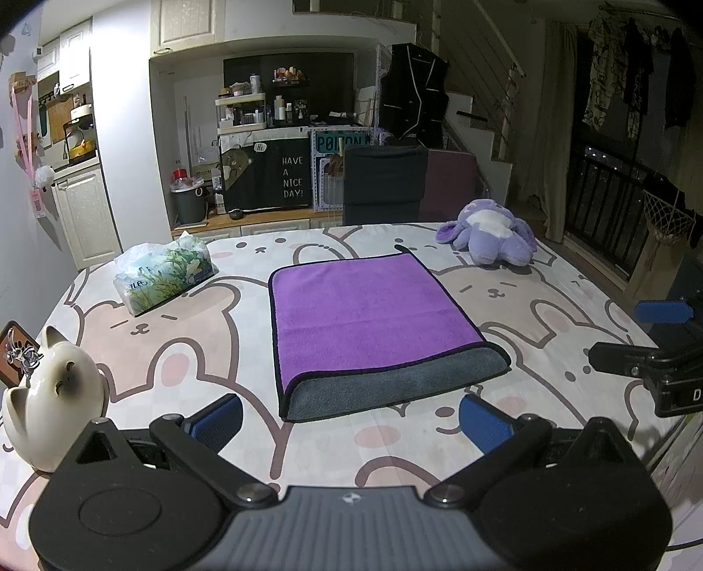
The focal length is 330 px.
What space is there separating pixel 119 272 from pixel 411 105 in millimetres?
2021

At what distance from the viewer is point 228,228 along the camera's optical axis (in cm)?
210.0

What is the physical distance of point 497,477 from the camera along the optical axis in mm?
64

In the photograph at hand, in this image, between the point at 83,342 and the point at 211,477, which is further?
the point at 83,342

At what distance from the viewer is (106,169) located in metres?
1.573

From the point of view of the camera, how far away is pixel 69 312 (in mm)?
486

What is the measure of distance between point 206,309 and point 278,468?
0.310 meters

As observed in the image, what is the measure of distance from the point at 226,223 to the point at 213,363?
1.958 metres

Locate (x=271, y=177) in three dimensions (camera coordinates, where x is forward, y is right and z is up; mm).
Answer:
(2045, -538, 976)

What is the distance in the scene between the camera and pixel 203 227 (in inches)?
81.19

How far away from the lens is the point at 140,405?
1.141 ft

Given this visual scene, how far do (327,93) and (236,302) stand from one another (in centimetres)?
224.2

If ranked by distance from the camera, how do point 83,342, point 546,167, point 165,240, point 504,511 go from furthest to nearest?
point 546,167
point 165,240
point 83,342
point 504,511

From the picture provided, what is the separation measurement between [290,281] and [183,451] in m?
0.507

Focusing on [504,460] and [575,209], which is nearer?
[504,460]

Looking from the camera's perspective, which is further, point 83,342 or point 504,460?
point 83,342

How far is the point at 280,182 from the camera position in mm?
2083

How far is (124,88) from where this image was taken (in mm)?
1279

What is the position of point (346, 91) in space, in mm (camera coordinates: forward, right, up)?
(2045, -25, 1736)

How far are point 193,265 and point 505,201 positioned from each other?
2654mm

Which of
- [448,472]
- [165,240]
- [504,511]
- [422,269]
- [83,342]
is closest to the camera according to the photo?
[504,511]

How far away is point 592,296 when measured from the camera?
0.574m

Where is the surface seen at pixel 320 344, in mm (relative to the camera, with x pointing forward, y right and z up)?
(443, -41, -32)
